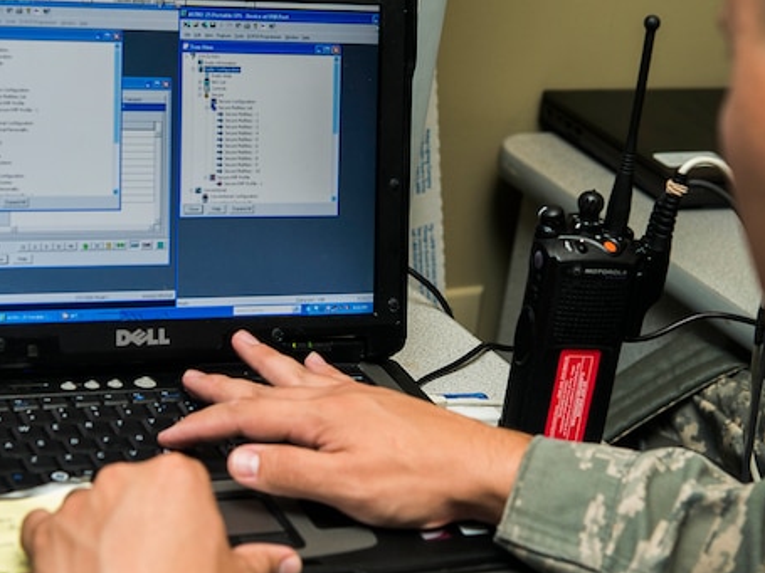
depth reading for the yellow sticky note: 123 centimeters
